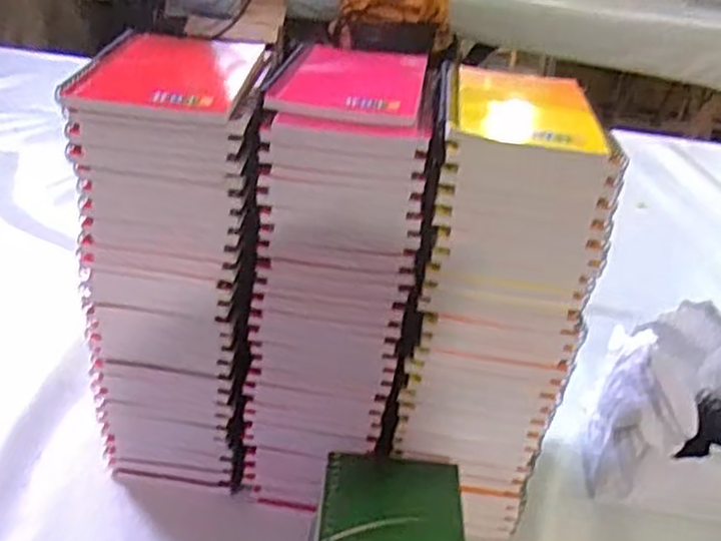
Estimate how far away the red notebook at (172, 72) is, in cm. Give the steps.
Edges: (73, 74), (249, 89)
Real size ≈ 10.4 cm
Size in the image = √((249 - 73)² + (89 - 74)²) = 177 px
Focal length ≈ 730 px
Distance from the camera = focal length × real size / size in the image = 730 × 10.4 / 177 = 42.9 cm
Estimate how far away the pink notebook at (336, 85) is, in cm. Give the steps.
Edges: (274, 76), (422, 93)
Real size ≈ 8.7 cm
Size in the image = √((422 - 274)² + (93 - 76)²) = 149 px
Distance from the camera = focal length × real size / size in the image = 730 × 8.7 / 149 = 42.6 cm
